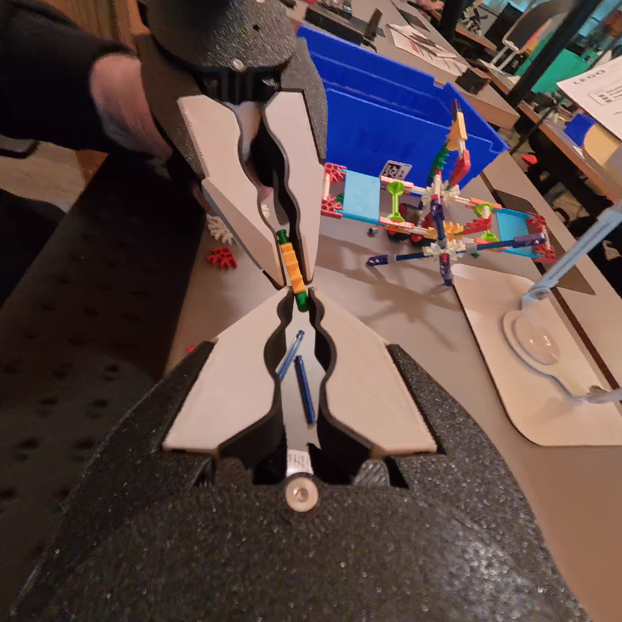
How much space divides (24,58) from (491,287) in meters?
0.49

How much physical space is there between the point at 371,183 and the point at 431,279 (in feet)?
0.46

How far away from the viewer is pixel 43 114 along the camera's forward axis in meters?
0.20

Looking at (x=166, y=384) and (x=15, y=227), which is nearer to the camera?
(x=166, y=384)

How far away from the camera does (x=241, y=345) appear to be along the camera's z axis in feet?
0.30

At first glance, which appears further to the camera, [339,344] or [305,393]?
[305,393]

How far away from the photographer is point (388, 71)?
1.542 feet

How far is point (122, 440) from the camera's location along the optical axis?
62mm

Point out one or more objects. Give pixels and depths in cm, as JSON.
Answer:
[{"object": "colourful rod model", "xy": [438, 219], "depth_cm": 23.9}, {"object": "blue bin", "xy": [385, 131], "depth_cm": 35.0}, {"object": "orange connectors", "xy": [292, 264], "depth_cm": 14.3}]

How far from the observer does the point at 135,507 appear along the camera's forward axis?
51 mm

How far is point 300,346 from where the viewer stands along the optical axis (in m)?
0.24

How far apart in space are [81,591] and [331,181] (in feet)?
1.01

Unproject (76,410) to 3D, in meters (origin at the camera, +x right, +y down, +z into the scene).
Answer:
(-0.130, 0.056, 0.149)

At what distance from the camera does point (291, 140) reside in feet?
0.49

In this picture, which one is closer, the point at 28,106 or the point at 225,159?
the point at 225,159

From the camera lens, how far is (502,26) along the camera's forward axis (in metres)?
3.29

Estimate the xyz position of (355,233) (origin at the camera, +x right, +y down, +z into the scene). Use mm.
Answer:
(56, -97, 353)

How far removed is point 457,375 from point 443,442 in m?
0.24
